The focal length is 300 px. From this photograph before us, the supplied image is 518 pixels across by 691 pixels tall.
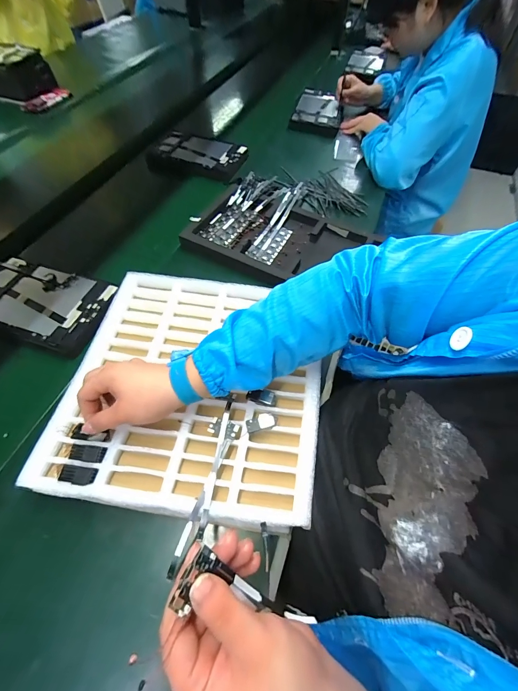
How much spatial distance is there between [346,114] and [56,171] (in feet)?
3.932

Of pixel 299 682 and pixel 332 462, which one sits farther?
pixel 332 462

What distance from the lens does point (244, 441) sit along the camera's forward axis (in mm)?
389

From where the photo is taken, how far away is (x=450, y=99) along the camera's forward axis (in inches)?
28.12

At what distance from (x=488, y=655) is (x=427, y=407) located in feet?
0.500

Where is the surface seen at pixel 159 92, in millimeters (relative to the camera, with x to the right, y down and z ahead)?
(-426, -1113, 1346)

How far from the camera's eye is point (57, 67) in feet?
4.564

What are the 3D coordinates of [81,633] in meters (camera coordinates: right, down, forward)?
(-0.191, 0.313, 0.344)

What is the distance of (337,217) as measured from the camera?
720 millimetres

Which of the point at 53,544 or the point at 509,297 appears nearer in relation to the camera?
the point at 509,297

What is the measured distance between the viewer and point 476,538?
0.626 feet

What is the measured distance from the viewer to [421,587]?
0.218 m

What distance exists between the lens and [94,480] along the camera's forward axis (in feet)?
1.218

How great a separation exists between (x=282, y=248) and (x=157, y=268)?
28.8 centimetres

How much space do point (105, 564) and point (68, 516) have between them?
0.076 meters

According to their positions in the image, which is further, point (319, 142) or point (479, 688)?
point (319, 142)

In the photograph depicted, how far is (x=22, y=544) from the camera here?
15.14 inches

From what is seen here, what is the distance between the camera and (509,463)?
0.187m

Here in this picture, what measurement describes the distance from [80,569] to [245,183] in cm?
75.6

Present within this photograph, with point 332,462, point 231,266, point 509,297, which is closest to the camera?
point 509,297

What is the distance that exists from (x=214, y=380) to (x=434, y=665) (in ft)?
0.917

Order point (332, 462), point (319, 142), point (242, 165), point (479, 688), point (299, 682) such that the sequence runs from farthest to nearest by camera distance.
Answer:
1. point (319, 142)
2. point (242, 165)
3. point (332, 462)
4. point (299, 682)
5. point (479, 688)

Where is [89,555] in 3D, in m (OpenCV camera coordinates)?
(-0.203, 0.256, 0.384)
